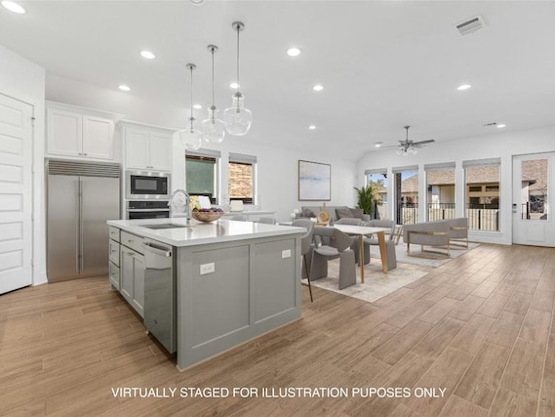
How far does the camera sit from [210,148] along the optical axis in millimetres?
6239

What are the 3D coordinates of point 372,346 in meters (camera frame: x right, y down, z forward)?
(0.74, 1.08, 2.13)

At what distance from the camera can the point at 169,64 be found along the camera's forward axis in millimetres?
3582

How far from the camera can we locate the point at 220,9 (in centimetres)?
252

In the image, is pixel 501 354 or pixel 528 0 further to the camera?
pixel 528 0

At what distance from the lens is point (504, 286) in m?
3.56

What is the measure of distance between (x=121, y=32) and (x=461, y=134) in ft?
26.1

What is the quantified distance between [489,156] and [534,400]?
301 inches

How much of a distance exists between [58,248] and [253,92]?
3.72 m

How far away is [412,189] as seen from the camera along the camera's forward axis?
29.5 feet

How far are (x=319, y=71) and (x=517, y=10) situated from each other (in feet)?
6.73

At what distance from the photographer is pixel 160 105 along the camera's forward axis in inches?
202

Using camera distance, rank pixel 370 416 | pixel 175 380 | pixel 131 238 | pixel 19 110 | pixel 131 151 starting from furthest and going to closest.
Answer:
pixel 131 151 → pixel 19 110 → pixel 131 238 → pixel 175 380 → pixel 370 416

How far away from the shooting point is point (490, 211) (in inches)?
294

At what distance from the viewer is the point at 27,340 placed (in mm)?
2235

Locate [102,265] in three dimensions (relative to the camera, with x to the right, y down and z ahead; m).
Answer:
(-2.70, 0.87, 4.21)

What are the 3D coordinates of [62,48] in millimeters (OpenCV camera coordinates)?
(-2545, -1898, 3227)

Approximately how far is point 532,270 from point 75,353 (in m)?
6.18

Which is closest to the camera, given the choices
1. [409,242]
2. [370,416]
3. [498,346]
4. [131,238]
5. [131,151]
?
[370,416]

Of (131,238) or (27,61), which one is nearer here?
(131,238)

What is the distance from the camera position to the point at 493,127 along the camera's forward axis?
21.6 ft

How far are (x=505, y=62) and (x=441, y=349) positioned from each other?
3641mm

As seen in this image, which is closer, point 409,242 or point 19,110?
point 19,110
